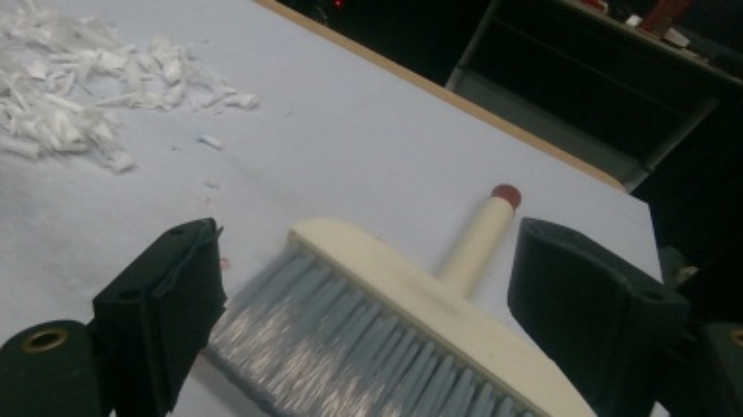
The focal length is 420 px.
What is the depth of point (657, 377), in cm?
6.8
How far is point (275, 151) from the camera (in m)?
0.29
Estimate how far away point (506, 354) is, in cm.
18.8
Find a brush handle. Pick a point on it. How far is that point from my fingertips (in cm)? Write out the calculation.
Where the fingertips would meet: at (366, 255), depth ≈ 11.2 cm
Brush handle: at (473, 248), depth ≈ 26.6 cm
Ahead = object depth - fingertip depth = 26.6 - 11.2 = 15.4 cm
Right of the fingertips ≈ 8.0 cm
Down from the fingertips ≈ 0.4 cm
Total distance = sqrt(ahead^2 + right^2 + down^2) = sqrt(15.4^2 + 8.0^2 + 0.4^2) = 17.4 cm
